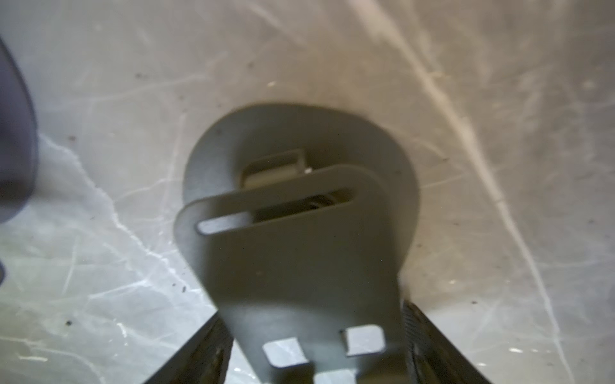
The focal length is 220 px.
From the camera, the point at x=517, y=359 is more distant than the point at x=413, y=218 by 3.2 cm.
Measured from the camera, the point at x=528, y=121 is 6.6 cm away.
The marbled counter at x=100, y=167 appears at a camera distance of 7.0 cm.
Measured from the camera, the point at x=435, y=195 is 7.5 cm away.
In camera coordinates, the point at x=118, y=123 has a depth of 6.5 cm.
In camera coordinates, the point at x=520, y=204 has a depth of 7.7 cm.
In the real scene, the marbled counter at x=100, y=167 and the point at x=570, y=168 are separated by 15.5 cm, point to point.
The depth of the point at x=570, y=168 is 7.2 cm.
